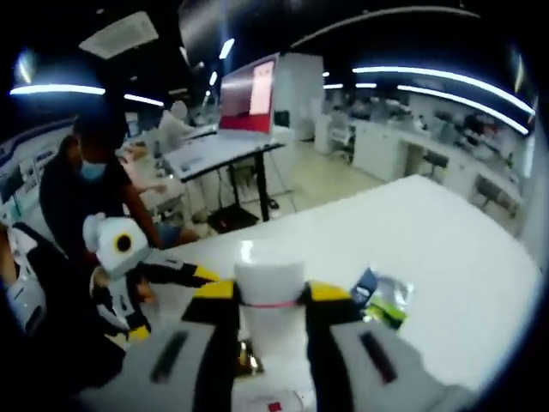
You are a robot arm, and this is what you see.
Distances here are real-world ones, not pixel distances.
The distance of the point at x=246, y=348 from the point at x=286, y=234 is about 27 cm.
The distance between the lens and the point at x=299, y=224 is 45 cm.
Of the point at x=356, y=110 and the point at x=286, y=234, the one with the larger depth is the point at x=356, y=110.
The camera's distance to the point at x=246, y=348 comes out to 19 cm.
